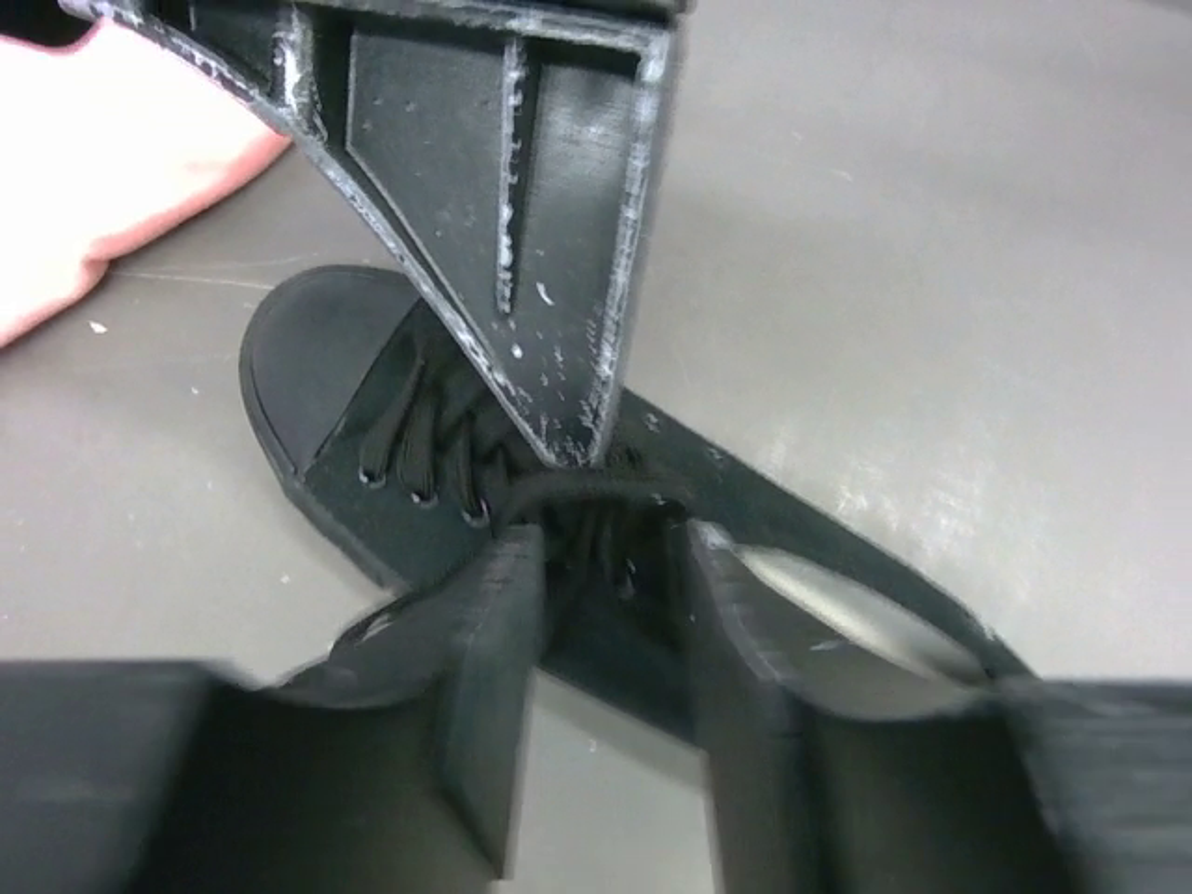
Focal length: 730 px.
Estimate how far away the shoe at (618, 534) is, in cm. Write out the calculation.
Real size ~ 7.4 cm
Opposite edges: (549, 669), (676, 422)
Size in the image = sqrt((676 - 549)**2 + (669 - 422)**2) = 278 px
Distance = focal length * real size / size in the image = 730 * 7.4 / 278 = 19.4 cm
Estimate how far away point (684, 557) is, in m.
0.140
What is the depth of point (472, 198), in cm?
12.9
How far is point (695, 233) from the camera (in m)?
0.264
